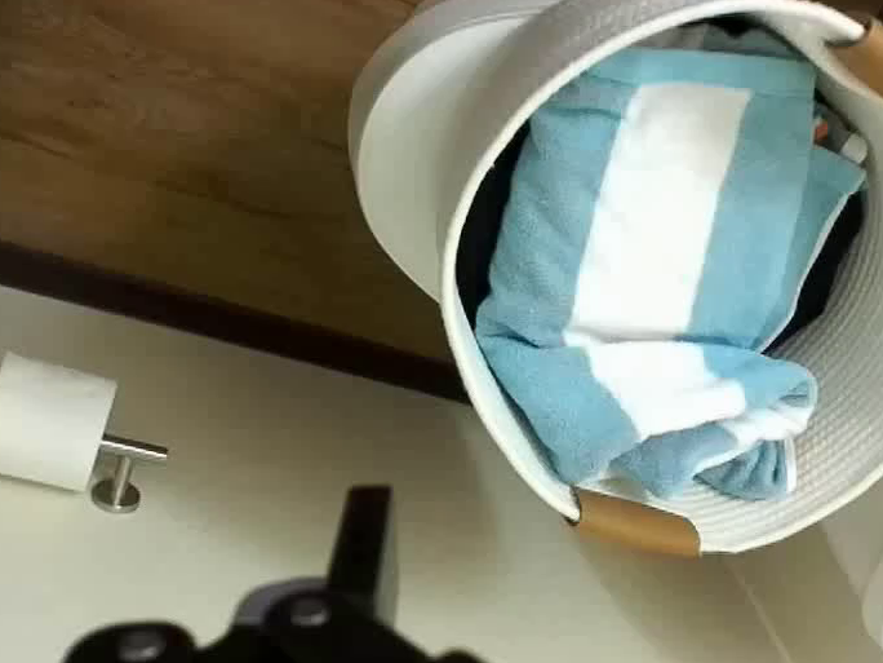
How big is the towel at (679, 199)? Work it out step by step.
Physical size ≈ 31.0 cm
Opposite edges: (623, 471), (710, 50)
Size in pixels = √((710 − 623)² + (471 − 50)²) = 430 px
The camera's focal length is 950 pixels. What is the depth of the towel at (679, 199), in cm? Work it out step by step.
Depth = focal length × physical size ÷ size in pixels = 950 × 31.0 ÷ 430 = 68.5 cm
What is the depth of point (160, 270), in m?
1.424
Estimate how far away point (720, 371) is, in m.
0.754
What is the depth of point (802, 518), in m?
0.791
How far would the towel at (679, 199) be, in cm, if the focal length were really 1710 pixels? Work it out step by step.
Depth = focal length × physical size ÷ size in pixels = 1710 × 31.0 ÷ 430 = 123.3 cm
